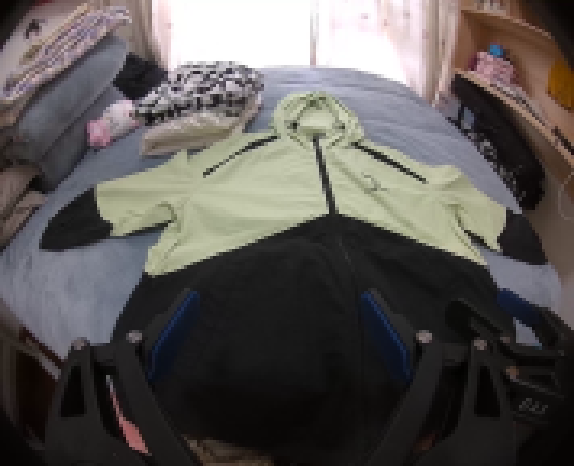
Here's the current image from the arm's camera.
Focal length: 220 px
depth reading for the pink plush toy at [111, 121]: 0.575 m.
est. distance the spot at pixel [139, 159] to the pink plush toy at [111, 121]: 0.317 m.
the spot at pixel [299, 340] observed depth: 0.225 m.
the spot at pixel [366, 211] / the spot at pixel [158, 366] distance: 0.369 m.
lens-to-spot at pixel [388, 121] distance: 0.630 m.
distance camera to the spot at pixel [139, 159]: 0.516 m.
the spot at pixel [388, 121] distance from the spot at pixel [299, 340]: 0.717 m.
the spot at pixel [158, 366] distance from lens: 0.063 m.
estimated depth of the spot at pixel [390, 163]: 0.463 m.
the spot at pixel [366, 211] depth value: 0.368 m.
